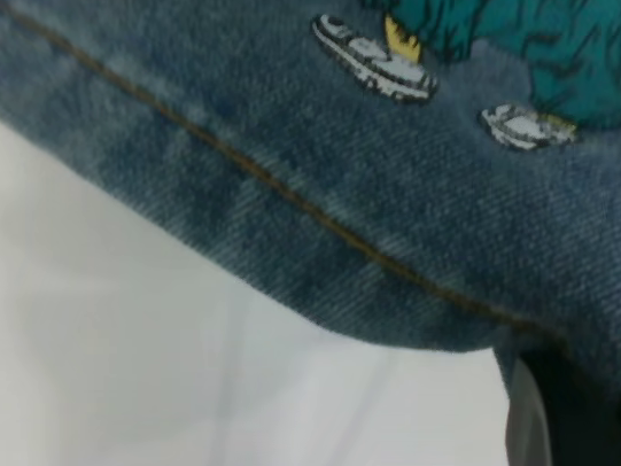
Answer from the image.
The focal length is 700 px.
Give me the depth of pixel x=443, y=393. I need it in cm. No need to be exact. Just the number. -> 27
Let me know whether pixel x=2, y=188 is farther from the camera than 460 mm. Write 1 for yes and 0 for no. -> 0
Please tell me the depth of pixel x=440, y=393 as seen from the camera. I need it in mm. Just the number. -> 267
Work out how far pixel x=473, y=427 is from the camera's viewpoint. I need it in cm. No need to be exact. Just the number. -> 28
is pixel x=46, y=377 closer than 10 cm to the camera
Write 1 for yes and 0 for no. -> 0
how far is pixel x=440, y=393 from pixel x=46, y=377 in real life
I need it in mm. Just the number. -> 141
